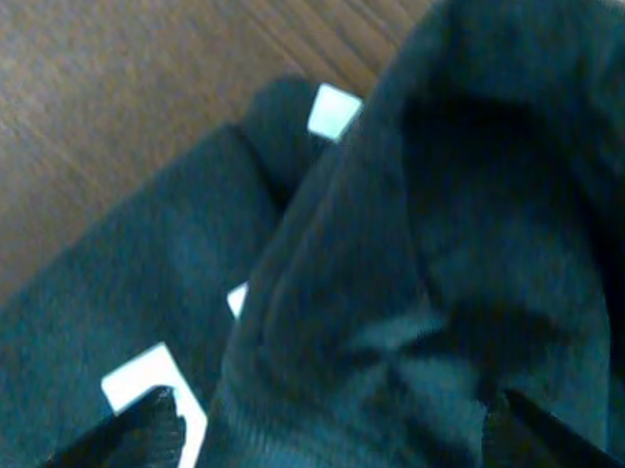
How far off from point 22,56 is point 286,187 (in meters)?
0.086

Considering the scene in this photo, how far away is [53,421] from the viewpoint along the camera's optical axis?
0.354 ft

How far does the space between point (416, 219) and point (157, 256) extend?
51mm

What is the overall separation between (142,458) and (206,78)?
0.334 feet

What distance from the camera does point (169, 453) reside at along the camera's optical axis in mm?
92

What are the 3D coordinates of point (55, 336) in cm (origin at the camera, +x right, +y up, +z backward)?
(-5.2, -2.1, -11.0)

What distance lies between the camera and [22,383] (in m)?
0.110

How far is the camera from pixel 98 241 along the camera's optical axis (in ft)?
0.376

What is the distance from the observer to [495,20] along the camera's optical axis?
0.310 feet

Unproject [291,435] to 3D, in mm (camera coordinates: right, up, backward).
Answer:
(-3, -32, -86)

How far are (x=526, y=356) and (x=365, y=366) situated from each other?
0.031 m

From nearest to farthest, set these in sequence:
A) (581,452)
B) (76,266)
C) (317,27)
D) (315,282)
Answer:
(581,452) < (315,282) < (76,266) < (317,27)

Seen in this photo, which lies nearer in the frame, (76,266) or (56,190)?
(76,266)

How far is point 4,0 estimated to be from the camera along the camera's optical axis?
13.8 centimetres

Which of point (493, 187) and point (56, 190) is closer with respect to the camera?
point (493, 187)

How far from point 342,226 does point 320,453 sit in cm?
3.8

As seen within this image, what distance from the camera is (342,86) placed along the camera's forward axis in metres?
0.151

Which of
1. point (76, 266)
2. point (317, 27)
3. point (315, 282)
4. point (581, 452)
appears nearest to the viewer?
point (581, 452)

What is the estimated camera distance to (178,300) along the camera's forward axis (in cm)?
10.6

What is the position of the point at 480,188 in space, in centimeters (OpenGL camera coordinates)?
(3.3, 0.9, -10.3)

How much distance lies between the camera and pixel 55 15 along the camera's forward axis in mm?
140

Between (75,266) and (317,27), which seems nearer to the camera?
(75,266)

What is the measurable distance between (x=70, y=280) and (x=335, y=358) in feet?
0.196
